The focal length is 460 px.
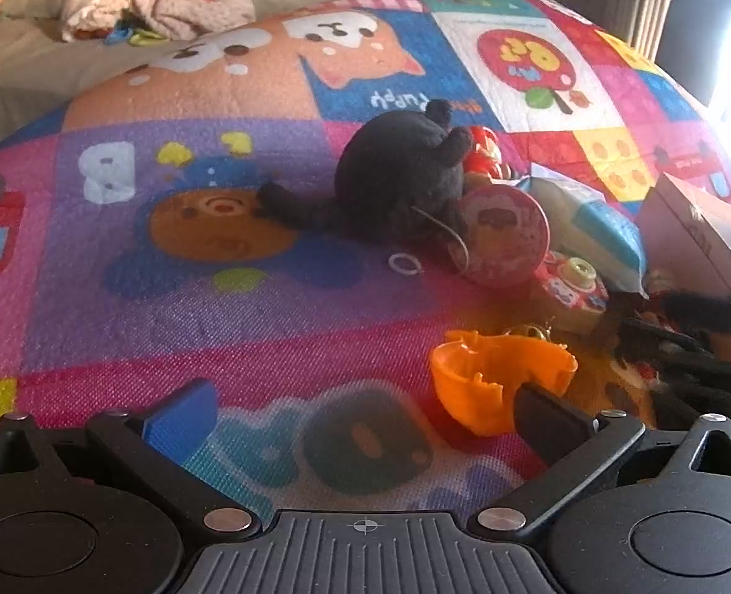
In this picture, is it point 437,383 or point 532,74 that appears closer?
point 437,383

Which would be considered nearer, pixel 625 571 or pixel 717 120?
pixel 625 571

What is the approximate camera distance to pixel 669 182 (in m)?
0.314

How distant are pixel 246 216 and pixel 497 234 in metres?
0.142

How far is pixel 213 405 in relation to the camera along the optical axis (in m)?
0.137

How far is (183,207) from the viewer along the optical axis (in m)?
0.256

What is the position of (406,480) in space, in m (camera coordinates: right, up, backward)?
(0.014, -0.064, -0.154)

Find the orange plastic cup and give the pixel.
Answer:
(493,385)

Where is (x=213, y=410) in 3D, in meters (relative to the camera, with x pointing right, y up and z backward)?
(-0.047, -0.035, -0.136)

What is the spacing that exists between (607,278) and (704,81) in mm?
1224

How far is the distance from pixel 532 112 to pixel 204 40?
34.8 centimetres

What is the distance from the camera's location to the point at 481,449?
0.559 feet

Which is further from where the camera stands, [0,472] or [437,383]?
[437,383]

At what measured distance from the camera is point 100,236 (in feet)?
0.727

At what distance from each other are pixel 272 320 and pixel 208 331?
2.9 centimetres

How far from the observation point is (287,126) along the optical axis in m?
0.326

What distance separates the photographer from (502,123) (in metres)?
0.437

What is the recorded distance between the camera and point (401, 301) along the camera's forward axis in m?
0.230
